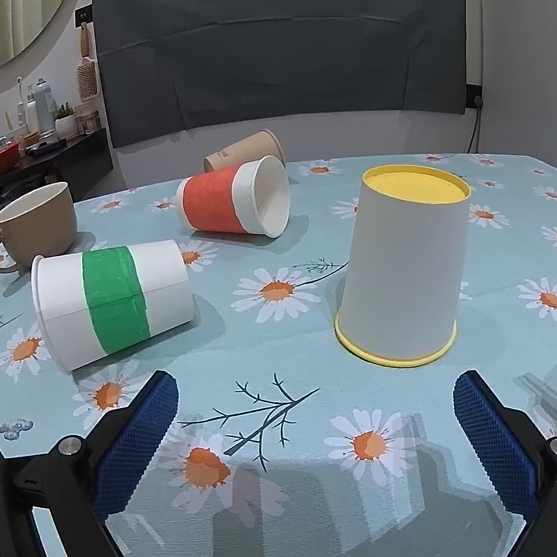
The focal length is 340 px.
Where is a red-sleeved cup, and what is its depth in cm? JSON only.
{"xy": [248, 197], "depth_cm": 26.1}
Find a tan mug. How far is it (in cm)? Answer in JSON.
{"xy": [37, 222], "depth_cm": 25.5}
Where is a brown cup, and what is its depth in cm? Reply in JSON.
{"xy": [263, 144], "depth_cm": 39.3}
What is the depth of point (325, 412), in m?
0.157
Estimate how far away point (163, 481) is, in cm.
12.4
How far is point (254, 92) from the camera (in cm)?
87.4
